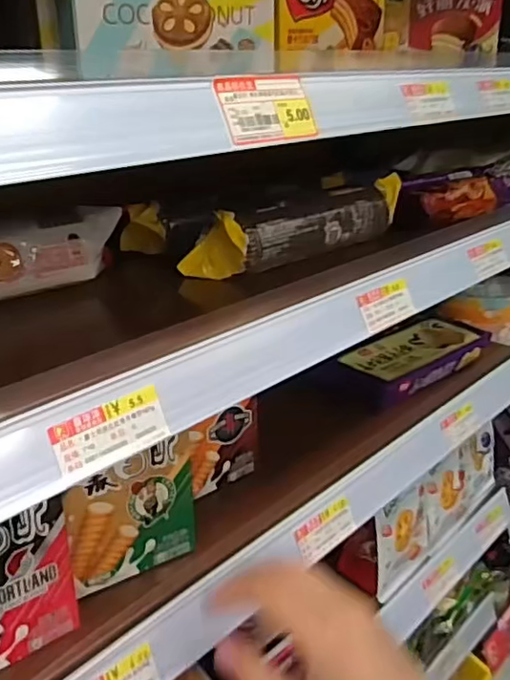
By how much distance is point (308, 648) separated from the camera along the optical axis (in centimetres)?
31.9

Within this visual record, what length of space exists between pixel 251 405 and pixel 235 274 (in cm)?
11.5

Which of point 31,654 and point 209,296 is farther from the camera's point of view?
point 209,296

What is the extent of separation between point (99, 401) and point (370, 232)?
332 mm

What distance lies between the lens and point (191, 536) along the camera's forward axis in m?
0.441

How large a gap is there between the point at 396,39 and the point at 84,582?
1.770 ft

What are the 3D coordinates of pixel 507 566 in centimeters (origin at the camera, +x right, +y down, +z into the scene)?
(39.0, 34.9, 100.1)

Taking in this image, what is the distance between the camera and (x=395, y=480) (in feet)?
1.856

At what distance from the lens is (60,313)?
1.498 feet

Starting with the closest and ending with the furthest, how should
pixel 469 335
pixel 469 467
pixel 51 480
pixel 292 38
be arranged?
pixel 51 480 → pixel 292 38 → pixel 469 335 → pixel 469 467

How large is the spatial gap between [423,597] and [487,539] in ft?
0.426

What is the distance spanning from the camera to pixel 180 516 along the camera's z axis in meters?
0.430

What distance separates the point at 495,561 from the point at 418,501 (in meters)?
0.385

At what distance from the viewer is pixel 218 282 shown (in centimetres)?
47.9

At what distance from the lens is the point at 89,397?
0.307m

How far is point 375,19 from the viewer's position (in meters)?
0.448

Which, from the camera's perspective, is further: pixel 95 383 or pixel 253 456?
pixel 253 456

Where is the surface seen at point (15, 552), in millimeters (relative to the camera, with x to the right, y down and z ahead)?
(-137, 120, 341)

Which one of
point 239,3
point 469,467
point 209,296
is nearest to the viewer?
point 239,3

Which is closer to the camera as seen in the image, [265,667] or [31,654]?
[265,667]

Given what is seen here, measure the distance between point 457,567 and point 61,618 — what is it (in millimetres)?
522

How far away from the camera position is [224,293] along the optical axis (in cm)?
47.9

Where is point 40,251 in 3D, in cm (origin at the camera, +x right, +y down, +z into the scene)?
(-15.8, -6.5, 42.2)
